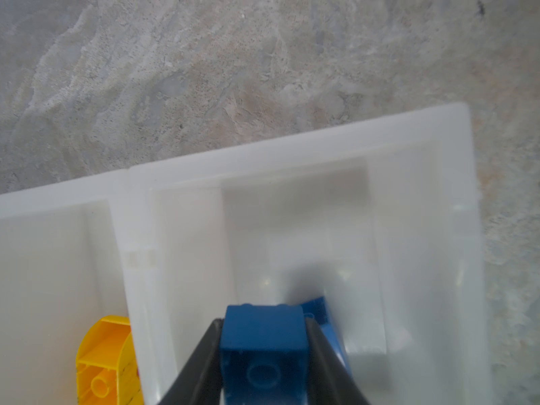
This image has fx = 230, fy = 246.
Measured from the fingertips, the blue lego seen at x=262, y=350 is 17 millimeters away.
